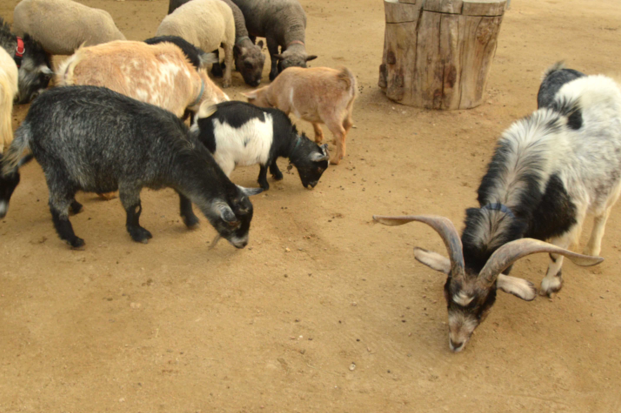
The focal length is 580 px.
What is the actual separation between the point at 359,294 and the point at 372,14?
841 cm

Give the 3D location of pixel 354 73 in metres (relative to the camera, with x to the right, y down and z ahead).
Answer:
(0.57, -1.74, 7.67)

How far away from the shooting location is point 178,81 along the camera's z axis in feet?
16.9

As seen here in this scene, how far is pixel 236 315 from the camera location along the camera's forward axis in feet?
11.4

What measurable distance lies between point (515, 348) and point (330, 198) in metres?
2.00

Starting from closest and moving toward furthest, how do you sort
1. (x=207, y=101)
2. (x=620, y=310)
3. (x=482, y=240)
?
1. (x=482, y=240)
2. (x=620, y=310)
3. (x=207, y=101)

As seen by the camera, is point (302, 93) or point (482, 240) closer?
point (482, 240)

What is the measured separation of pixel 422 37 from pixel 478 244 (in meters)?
3.81

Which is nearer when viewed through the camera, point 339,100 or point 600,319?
point 600,319

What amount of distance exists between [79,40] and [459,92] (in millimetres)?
4434

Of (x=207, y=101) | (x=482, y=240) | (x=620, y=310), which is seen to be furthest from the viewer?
(x=207, y=101)

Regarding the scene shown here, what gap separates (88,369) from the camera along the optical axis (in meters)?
2.99

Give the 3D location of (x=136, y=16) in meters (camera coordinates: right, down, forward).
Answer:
(-2.92, -3.20, 9.59)

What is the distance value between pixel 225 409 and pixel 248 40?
5836 mm

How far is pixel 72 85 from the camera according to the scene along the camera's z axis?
14.6 feet

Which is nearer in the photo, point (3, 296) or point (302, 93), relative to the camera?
point (3, 296)

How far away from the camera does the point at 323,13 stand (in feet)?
35.5

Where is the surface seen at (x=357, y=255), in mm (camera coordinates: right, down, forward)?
(328, 346, 4132)

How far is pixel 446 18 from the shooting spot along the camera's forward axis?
20.3 ft

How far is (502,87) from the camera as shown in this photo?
7.42m

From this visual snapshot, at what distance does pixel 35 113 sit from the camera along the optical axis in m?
3.93

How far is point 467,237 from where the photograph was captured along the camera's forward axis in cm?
322

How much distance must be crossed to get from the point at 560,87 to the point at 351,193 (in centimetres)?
179
